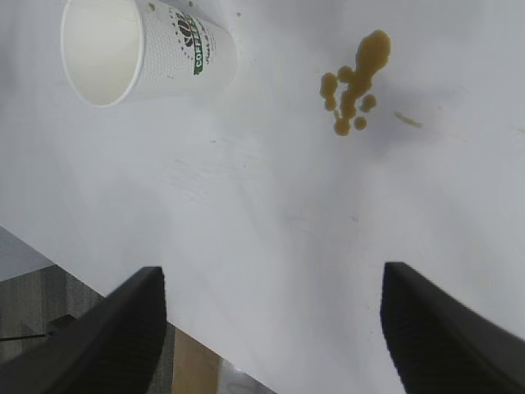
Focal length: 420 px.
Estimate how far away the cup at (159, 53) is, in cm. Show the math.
True span: about 13.1 cm
Endpoints: (61, 53), (235, 53)
Apparent span = 235 - 61 = 174 px
Distance = focal length * true span / apparent span = 420 * 13.1 / 174 = 31.6 cm
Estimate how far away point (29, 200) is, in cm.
55.0
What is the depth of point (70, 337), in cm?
8.3
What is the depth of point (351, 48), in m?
0.30
